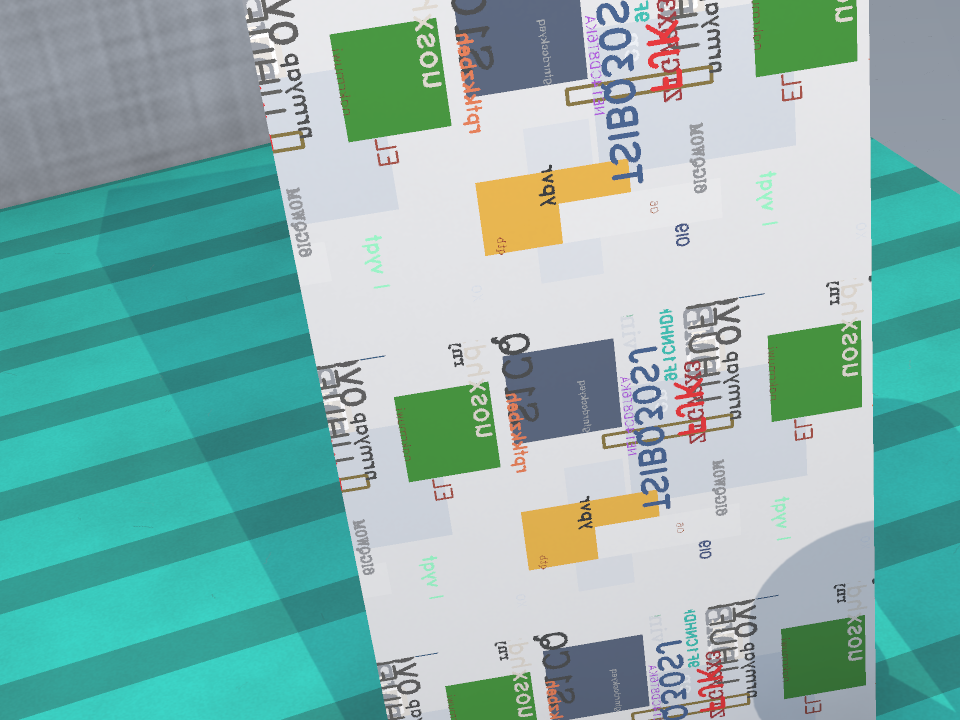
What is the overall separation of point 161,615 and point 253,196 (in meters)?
0.238

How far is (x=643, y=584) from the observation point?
1.004ft

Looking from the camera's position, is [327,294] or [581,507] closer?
[327,294]

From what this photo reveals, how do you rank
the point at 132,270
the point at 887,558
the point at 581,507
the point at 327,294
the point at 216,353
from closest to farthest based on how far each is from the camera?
the point at 327,294, the point at 581,507, the point at 887,558, the point at 216,353, the point at 132,270

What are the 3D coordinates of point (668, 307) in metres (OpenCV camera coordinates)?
(0.031, -0.009, 0.278)

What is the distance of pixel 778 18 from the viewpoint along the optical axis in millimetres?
256

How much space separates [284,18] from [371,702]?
0.176m

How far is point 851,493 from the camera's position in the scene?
301 mm

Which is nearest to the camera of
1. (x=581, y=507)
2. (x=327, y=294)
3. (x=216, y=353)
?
(x=327, y=294)

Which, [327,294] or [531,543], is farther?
[531,543]

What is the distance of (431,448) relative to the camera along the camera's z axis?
0.941 feet

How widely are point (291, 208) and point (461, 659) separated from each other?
0.095 metres

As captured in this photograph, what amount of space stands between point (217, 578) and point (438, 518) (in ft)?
0.453

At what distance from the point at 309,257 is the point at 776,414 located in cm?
8.5

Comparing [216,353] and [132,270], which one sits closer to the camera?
[216,353]

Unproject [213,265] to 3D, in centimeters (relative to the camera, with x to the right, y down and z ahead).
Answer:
(-8.9, -3.2, 56.8)

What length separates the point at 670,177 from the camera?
0.267 metres

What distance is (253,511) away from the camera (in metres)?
0.440

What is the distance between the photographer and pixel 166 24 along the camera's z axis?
0.621 metres

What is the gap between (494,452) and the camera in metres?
0.289

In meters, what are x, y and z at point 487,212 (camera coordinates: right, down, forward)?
(0.001, -0.023, 0.266)

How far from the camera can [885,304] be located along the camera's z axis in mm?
491

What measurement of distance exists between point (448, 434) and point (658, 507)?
1.61 inches
